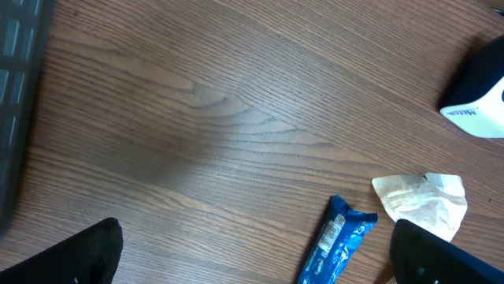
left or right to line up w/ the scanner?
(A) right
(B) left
A
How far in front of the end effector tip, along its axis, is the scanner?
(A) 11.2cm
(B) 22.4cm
B
